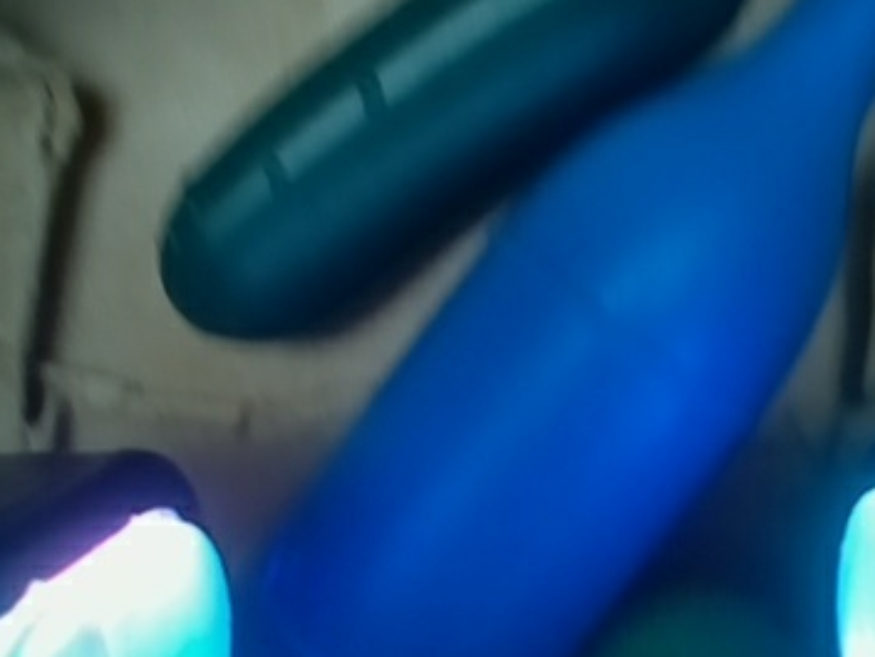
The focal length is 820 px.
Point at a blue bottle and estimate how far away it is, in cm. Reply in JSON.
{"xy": [588, 385], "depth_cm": 7.4}
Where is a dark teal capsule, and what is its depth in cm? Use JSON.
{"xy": [457, 97], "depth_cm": 8.1}
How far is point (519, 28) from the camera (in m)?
0.080
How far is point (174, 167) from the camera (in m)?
0.103
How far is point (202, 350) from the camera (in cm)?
10.3
